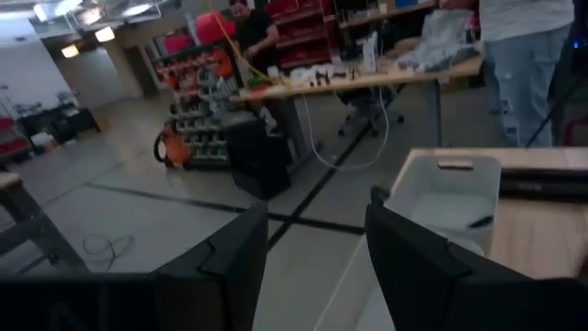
I'd like the distance from the camera to the spot at pixel (541, 63).
Answer:
133 centimeters
What is the distance between the camera and the spot at pixel (469, 114)?
Answer:
274 centimeters
Give me the depth of the spot at pixel (146, 53).
Answer:
515 centimeters
The spot at pixel (137, 211) vs the spot at pixel (22, 73), which is nearer the lens?
Answer:
the spot at pixel (137, 211)
need distance the spot at pixel (146, 53) to the spot at pixel (41, 144)
Answer:
245 centimeters
How far are the spot at pixel (469, 114) and the spot at pixel (137, 211) from each other?
Answer:
321 centimeters
